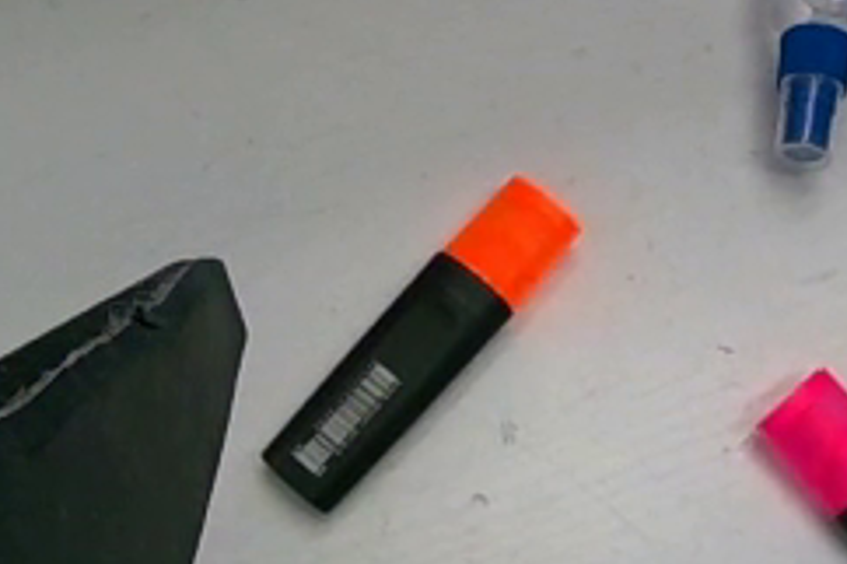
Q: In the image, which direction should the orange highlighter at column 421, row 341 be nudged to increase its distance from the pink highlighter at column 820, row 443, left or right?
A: Left.
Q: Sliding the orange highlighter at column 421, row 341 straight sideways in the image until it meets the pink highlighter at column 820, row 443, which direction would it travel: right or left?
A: Right.
